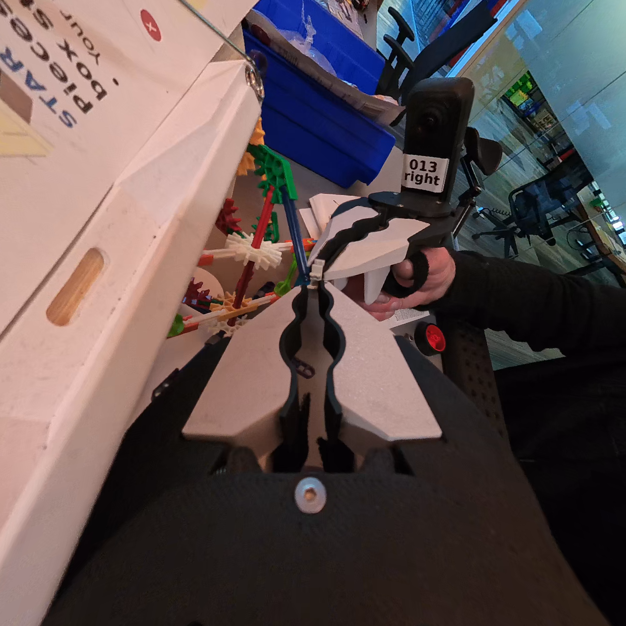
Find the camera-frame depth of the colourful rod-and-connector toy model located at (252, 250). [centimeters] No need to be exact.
It's about 15 centimeters away.
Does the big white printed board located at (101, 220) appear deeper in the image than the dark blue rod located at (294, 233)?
no
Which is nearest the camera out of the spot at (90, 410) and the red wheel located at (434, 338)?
The closer one is the spot at (90, 410).
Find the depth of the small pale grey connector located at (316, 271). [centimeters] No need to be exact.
Roughly 15 centimeters from the viewpoint.
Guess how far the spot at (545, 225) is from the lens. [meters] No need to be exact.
About 2.54 meters.
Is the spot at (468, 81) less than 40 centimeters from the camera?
yes
